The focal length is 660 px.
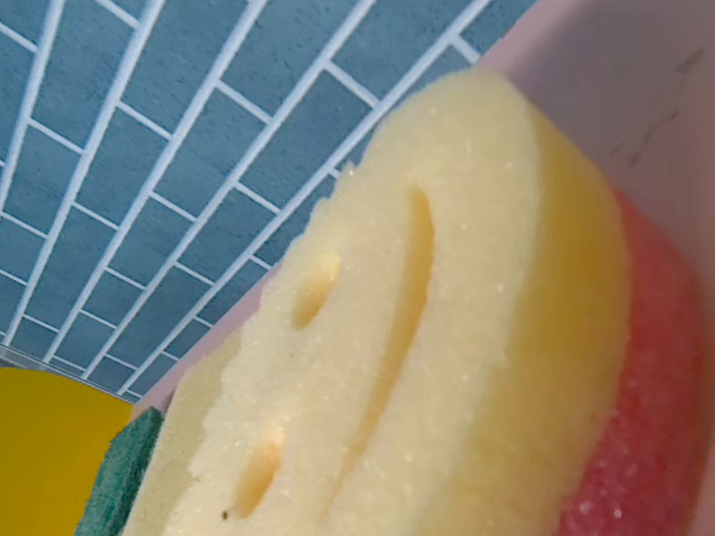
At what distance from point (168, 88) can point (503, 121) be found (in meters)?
0.381

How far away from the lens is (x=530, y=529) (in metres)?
0.076

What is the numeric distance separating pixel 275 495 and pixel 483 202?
55mm

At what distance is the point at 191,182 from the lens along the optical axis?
51.2 centimetres

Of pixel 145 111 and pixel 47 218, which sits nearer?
pixel 145 111

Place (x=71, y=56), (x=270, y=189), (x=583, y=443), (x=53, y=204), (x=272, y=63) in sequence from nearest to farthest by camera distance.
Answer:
1. (x=583, y=443)
2. (x=272, y=63)
3. (x=71, y=56)
4. (x=270, y=189)
5. (x=53, y=204)

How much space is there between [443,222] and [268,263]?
46.6 centimetres

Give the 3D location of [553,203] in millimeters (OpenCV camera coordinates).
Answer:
(26, -7, 88)

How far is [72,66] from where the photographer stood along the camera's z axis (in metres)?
0.461

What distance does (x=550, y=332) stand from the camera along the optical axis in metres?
0.080

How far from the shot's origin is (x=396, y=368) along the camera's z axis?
97mm

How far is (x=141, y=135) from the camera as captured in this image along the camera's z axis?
1.612 ft

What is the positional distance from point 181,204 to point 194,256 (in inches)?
2.28

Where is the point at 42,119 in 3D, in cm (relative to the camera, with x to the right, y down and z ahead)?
(-20.4, -8.4, 50.1)

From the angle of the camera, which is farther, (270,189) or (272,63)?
(270,189)

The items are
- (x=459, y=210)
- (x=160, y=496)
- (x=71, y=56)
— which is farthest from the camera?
(x=71, y=56)

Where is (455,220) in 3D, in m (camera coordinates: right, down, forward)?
(0.015, -0.006, 0.102)

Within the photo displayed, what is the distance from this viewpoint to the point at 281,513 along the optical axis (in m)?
0.103

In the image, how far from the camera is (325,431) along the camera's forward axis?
0.102 m

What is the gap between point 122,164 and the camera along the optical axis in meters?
0.516

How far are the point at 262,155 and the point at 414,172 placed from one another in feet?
1.199

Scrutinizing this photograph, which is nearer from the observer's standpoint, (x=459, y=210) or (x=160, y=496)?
(x=459, y=210)

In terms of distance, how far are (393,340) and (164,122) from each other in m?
0.408
